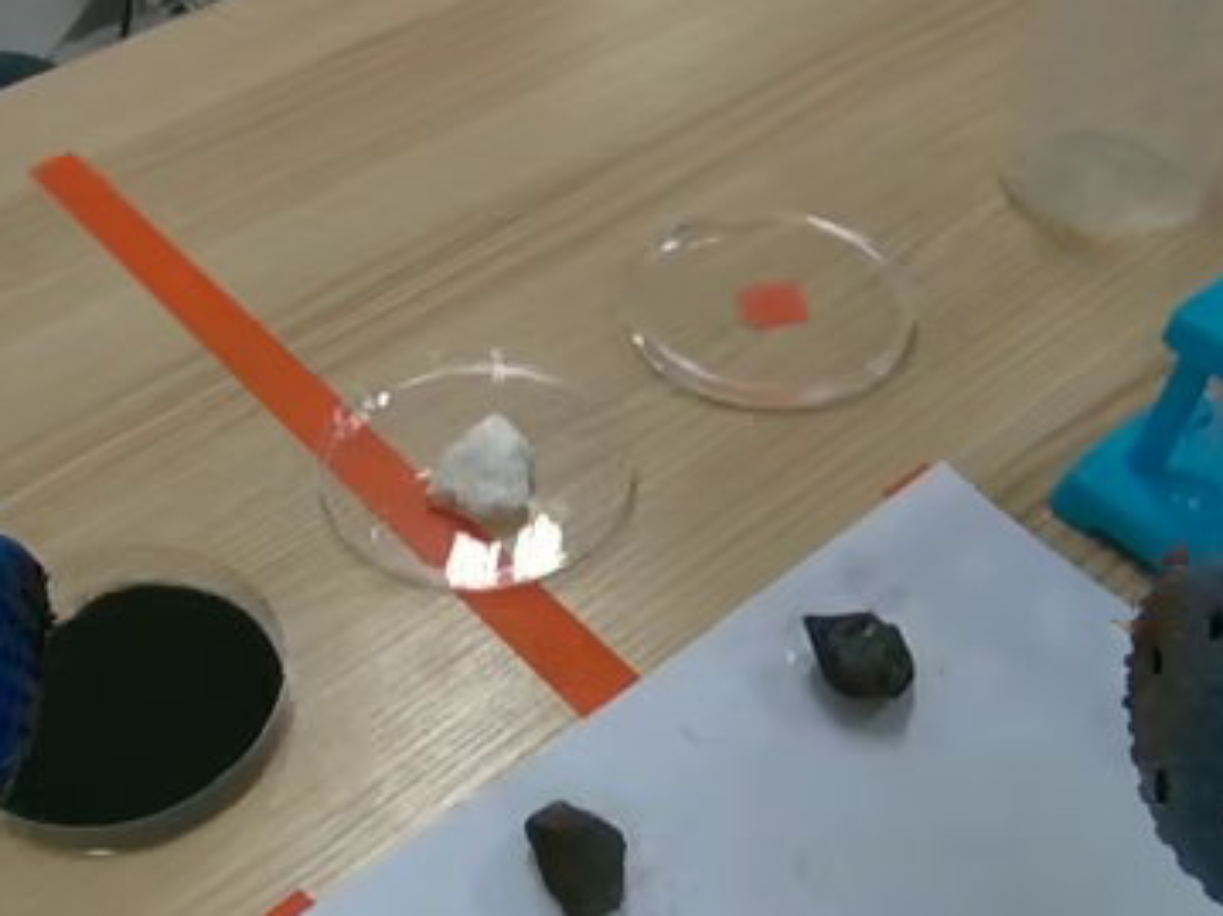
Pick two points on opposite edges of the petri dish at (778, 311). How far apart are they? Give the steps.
Actual size ~ 9.0 cm
Opposite edges: (628, 311), (911, 311)
Size in the image = 911 - 628 = 283 px
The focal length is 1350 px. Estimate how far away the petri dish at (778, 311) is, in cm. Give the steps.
Depth = focal length * actual size / size in the image = 1350 * 9.0 / 283 = 42.9 cm
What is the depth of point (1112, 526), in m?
0.359
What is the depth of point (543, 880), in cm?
30.0
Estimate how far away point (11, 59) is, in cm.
109.7
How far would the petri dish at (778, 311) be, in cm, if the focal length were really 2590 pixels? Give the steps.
Depth = focal length * actual size / size in the image = 2590 * 9.0 / 283 = 82.4 cm
